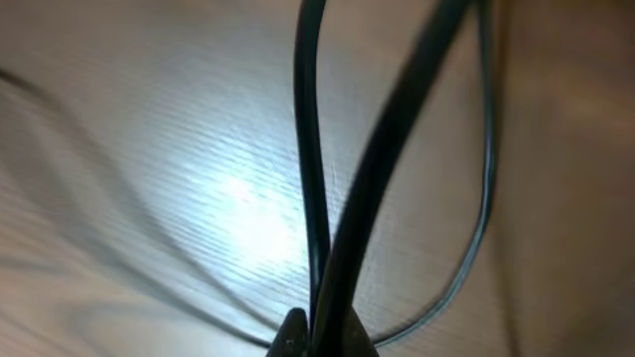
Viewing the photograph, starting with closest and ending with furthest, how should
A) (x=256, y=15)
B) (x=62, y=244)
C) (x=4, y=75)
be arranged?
(x=256, y=15), (x=4, y=75), (x=62, y=244)

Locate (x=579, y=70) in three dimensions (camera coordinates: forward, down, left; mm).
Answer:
(164, -41, -99)

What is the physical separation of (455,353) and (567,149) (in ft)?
0.396

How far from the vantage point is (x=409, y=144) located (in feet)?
0.614

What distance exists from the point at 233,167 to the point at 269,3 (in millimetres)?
76

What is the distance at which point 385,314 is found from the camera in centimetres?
22.5

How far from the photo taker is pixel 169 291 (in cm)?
24.6

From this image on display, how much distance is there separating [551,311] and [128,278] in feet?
0.752

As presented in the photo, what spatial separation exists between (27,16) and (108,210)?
3.96 inches

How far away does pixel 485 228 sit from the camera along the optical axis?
0.196 m

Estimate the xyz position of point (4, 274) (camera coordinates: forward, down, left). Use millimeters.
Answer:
(266, 62, 201)

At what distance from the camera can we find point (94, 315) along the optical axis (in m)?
0.266

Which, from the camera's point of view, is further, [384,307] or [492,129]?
[384,307]

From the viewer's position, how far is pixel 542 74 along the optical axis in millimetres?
167

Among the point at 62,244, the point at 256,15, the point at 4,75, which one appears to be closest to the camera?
the point at 256,15

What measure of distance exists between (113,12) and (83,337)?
211 mm

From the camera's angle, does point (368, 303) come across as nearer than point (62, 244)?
Yes

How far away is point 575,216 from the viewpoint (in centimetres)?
18.6

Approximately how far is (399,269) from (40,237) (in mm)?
209

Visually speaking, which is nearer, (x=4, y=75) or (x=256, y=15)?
(x=256, y=15)

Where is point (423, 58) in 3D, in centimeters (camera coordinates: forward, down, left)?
(17.2, -4.8, -4.2)

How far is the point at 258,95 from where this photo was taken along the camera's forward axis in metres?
0.191

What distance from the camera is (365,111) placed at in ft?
0.606
